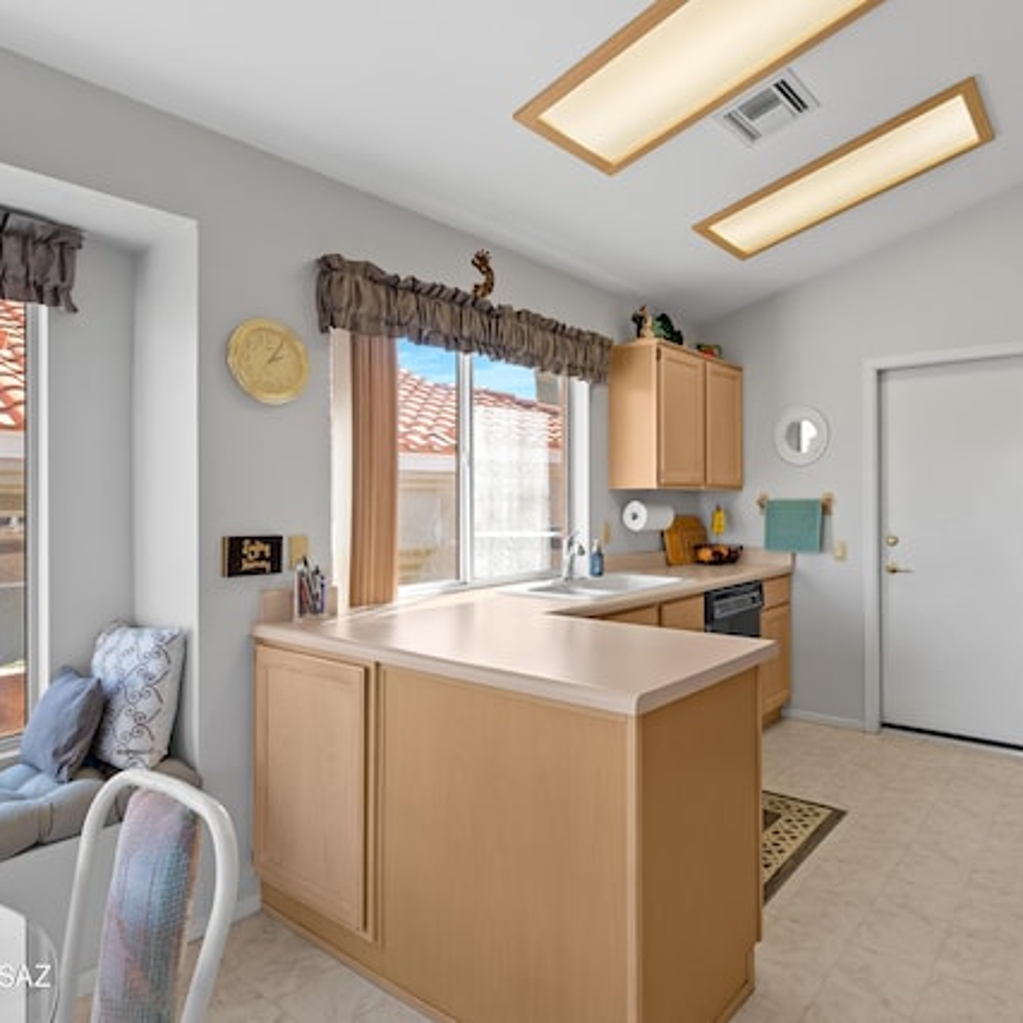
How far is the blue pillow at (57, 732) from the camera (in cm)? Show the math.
Opposite edges: (90, 675), (47, 776)
Real size ≈ 32.0 cm
Size in pixels = √((90 - 47)² + (776 - 675)²) = 110 px
Focal length ≈ 730 px
Depth = focal length · real size / size in pixels = 730 · 32.0 / 110 = 212.4 cm
